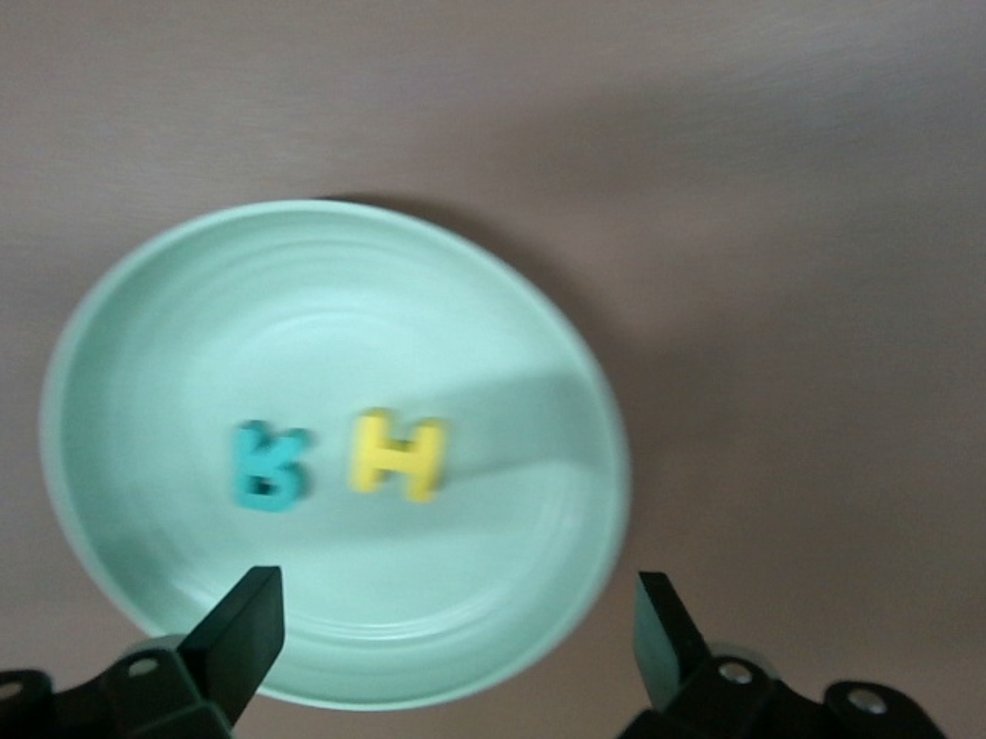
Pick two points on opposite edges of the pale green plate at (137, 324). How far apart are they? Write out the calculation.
Real span ≈ 19.9 cm
Opposite edges: (75, 313), (598, 592)
Span in the image = √((598 - 75)² + (592 - 313)²) = 593 px
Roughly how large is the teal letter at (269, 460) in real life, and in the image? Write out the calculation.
Real span ≈ 3.1 cm
Opposite edges: (262, 510), (274, 432)
Span in the image = √((274 - 262)² + (510 - 432)²) = 79 px
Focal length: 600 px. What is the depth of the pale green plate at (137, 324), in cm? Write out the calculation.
Depth = focal length · real span / span in the image = 600 · 19.9 / 593 = 20.1 cm
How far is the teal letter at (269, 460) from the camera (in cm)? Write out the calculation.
Depth = focal length · real span / span in the image = 600 · 3.1 / 79 = 23.5 cm
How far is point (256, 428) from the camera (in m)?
0.221
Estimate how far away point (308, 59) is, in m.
0.185
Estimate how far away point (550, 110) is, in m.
0.189
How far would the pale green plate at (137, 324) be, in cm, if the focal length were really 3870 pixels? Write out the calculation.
Depth = focal length · real span / span in the image = 3870 · 19.9 / 593 = 129.9 cm
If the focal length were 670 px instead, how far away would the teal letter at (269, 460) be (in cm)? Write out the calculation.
Depth = focal length · real span / span in the image = 670 · 3.1 / 79 = 26.3 cm
